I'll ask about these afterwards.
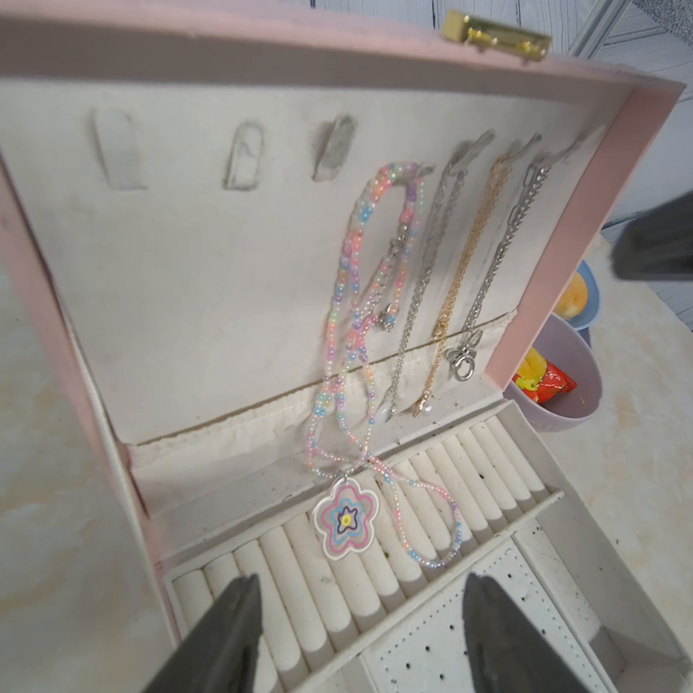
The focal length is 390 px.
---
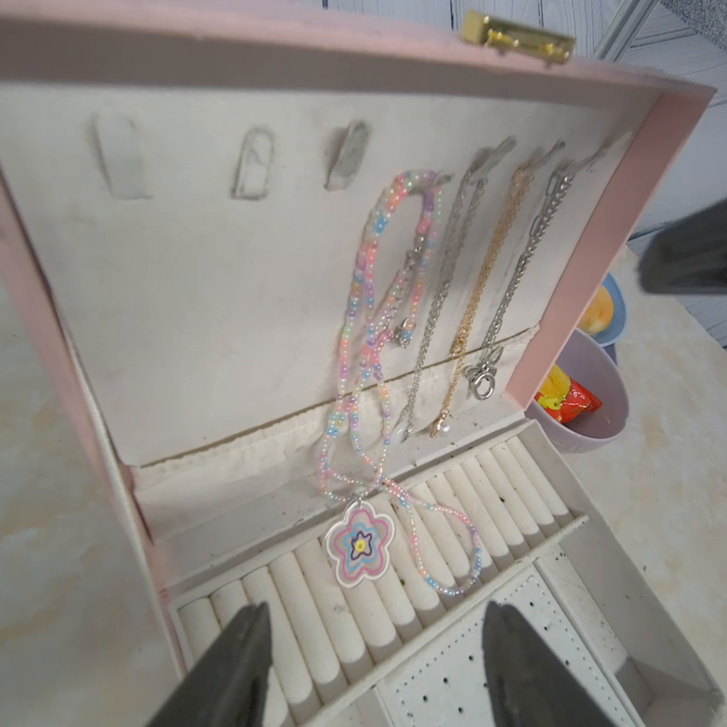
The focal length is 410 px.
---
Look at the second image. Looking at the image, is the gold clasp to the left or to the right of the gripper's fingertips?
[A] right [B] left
[A]
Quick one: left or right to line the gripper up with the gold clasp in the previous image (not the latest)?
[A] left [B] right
[B]
